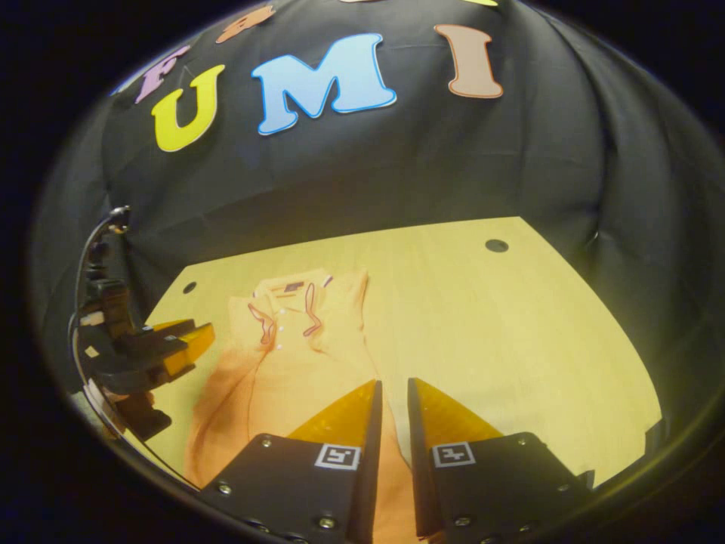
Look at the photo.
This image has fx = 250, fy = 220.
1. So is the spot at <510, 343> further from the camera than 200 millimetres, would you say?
yes
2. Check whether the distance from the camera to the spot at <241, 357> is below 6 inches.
no
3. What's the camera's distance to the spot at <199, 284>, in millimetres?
about 638 millimetres
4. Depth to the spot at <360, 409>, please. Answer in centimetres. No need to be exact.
about 11 centimetres
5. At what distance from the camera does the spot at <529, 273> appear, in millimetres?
about 394 millimetres
